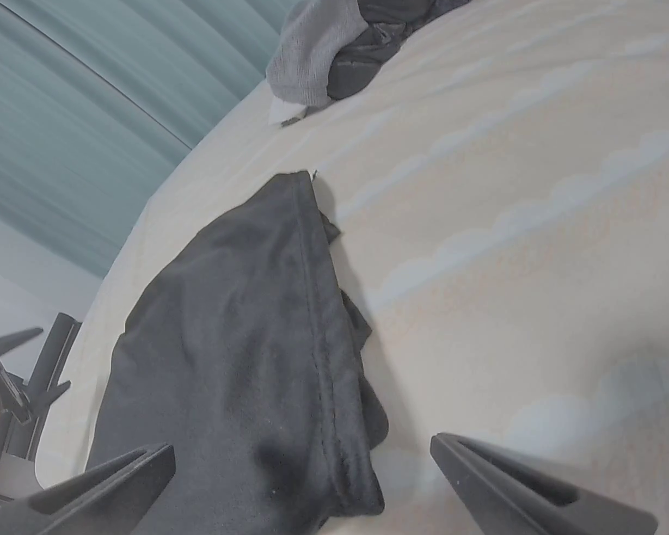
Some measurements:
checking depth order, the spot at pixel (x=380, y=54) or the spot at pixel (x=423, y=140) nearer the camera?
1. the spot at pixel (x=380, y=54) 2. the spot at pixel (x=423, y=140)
2.
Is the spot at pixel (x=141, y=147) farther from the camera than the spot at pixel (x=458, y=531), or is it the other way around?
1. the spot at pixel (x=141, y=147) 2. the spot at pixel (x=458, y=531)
1.
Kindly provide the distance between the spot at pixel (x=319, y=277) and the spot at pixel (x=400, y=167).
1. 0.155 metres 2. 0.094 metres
2.
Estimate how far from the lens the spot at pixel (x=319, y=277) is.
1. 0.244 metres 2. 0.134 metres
2.
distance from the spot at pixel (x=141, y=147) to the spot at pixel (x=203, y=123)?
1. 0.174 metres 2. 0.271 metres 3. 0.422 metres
3.
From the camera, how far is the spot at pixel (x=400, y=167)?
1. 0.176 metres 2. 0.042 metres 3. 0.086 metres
1.
